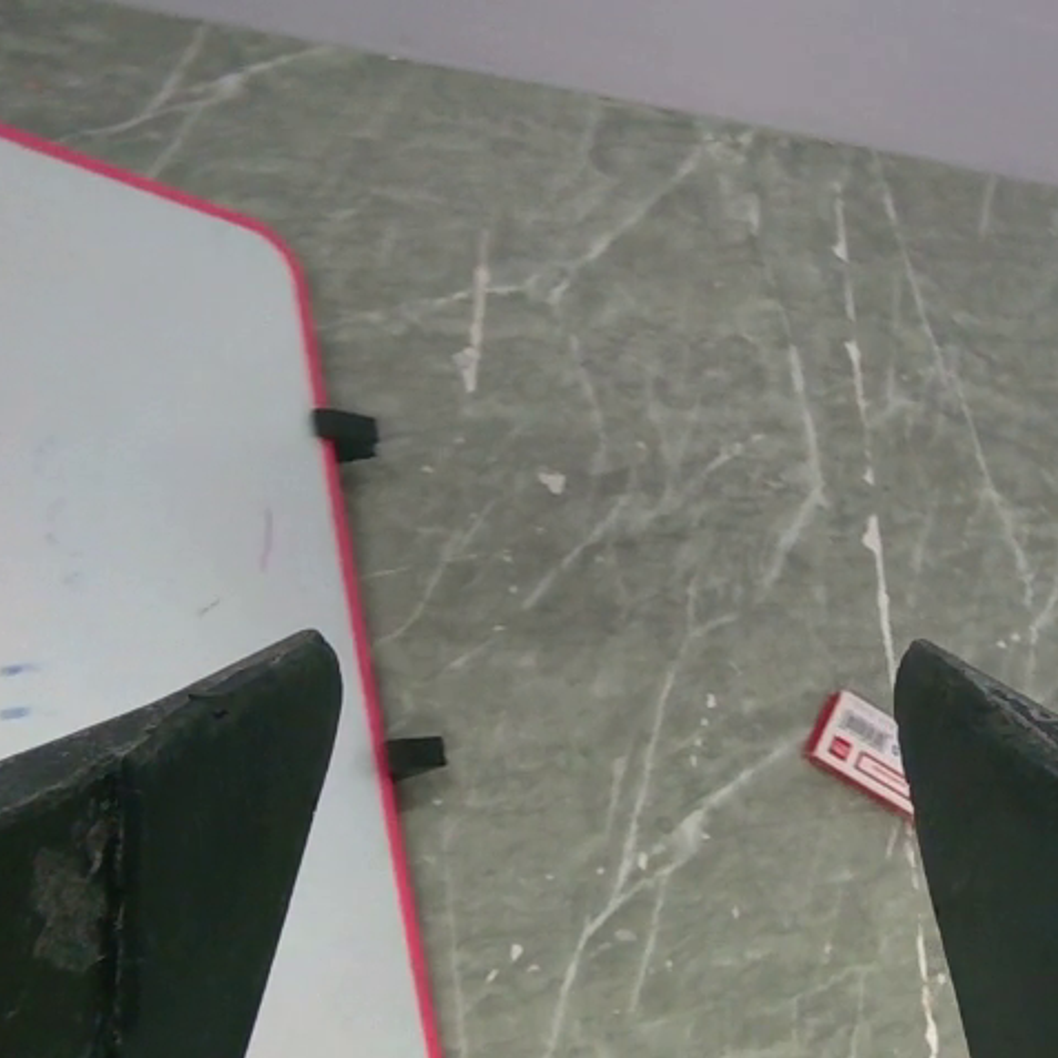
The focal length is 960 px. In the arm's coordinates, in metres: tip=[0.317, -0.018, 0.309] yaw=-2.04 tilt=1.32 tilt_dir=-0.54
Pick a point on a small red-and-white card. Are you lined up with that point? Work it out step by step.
Small red-and-white card: pixel (852, 748)
Going straight down, the gripper lands at: (459, 853)
Offset right in the image ≈ 0.183 m
Offset up in the image ≈ 0.053 m
Image right, in the arm's axes = (cos(yaw), sin(yaw)) = (cos(-2.04), sin(-2.04)) = (-0.452, -0.892)
Image up, in the arm's axes = (-sin(yaw), cos(yaw)) = (0.892, -0.452)
Move = offset right · image right + offset up · image up = 0.183 · (-0.452, -0.892) + 0.053 · (0.892, -0.452) = (-0.035, -0.187) m
New position = tip + move = (0.317, -0.018) + (-0.035, -0.187) = (0.282, -0.205) m
Distance to move = √((-0.035)² + (-0.187)²) = 0.190 m
Lined up (within 0.02 m)? 0.190 ≥ 0.02, so no
